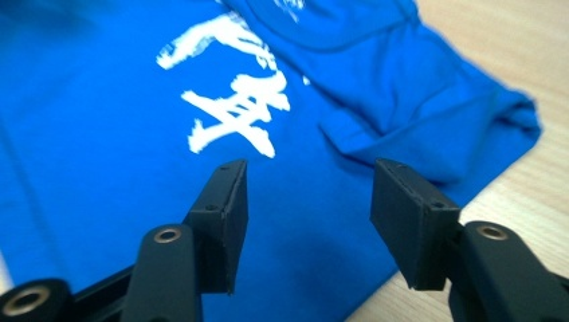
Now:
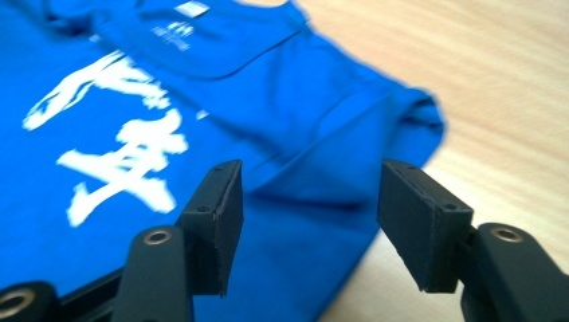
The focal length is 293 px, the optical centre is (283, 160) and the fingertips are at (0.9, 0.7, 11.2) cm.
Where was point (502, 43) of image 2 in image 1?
out of view
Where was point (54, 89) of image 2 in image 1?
[181, 35]
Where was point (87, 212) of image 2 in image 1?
[205, 143]
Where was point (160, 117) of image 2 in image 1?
[266, 76]
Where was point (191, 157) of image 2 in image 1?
[293, 115]
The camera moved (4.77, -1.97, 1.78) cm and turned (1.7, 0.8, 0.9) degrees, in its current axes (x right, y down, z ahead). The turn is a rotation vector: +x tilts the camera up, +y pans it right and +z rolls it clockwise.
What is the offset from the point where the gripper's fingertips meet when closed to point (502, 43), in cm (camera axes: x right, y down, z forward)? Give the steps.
In image 1: out of view, so can't triangulate
Estimated depth ≈ 18.8 cm
Right of the camera ≈ 14.2 cm
Down from the camera ≈ -7.6 cm
Offset = (right, down, depth) - fingertips = (14.2, -7.6, 18.8) - (0.9, 0.7, 11.2) = (13.3, -8.3, 7.6) cm
Between the fingers? no
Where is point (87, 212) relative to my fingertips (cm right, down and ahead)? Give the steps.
In image 1: (205, 143)
Lens distortion: small
With the camera's turn undone = (205, 143) rotated by (-1.7, -0.8, -0.9) degrees = (201, 153)
Parallax in x = 201 - 87 = 114 px
Pixels from centre = 201 - 283 = -82 px
Depth = (focal length · move right - pixels from centre · move ahead) / parallax = (293 · 4.77 - (-82) · 1.78) / 114 = (1397.61 - (-145.96)) / 114 = 1543.57 / 114 = 13.5 cm
Right of the camera = (x - centre x) · depth / focal length = (87 - 283) · 13.5 / 293 = -9.0 cm
Down from the camera = (y - centre y) · depth / focal length = (212 - 160) · 13.5 / 293 = 2.4 cm
Offset = (right, down, depth) - fingertips = (-9.0, 2.4, 13.5) - (0.9, 0.7, 11.2) = (-9.9, 1.7, 2.3) cm
Between the fingers? no
